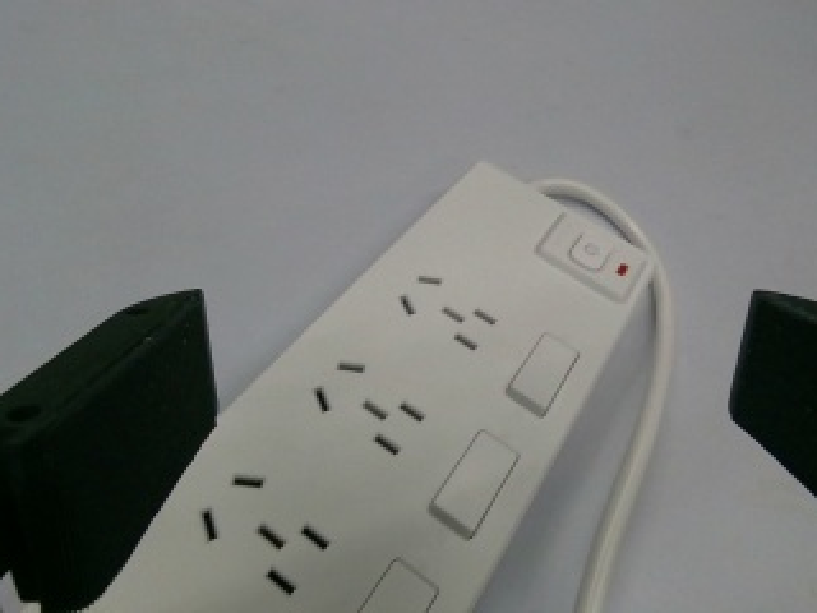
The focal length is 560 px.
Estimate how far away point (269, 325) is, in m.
0.206
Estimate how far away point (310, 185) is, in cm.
24.8
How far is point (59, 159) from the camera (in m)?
0.235
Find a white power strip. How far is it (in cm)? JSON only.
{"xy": [343, 509], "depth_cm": 14.8}
